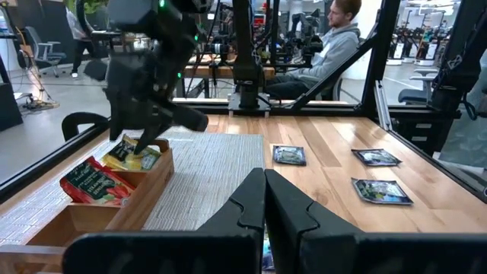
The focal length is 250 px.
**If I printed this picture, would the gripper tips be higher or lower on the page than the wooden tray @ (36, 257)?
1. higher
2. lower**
1. higher

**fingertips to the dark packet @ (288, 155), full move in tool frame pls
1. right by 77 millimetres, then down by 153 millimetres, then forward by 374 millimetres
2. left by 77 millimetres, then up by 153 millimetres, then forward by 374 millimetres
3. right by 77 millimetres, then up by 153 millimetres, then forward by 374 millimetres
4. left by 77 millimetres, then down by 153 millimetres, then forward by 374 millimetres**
1. right by 77 millimetres, then down by 153 millimetres, then forward by 374 millimetres

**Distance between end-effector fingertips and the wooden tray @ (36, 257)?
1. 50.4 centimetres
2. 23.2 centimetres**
2. 23.2 centimetres

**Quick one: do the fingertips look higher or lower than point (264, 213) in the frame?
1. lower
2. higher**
2. higher

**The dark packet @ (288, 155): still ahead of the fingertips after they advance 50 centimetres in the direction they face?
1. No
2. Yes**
1. No

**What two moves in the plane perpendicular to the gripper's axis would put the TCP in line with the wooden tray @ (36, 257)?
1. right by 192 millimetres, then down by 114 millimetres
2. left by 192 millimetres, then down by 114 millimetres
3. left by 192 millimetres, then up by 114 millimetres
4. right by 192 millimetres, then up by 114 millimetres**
2. left by 192 millimetres, then down by 114 millimetres

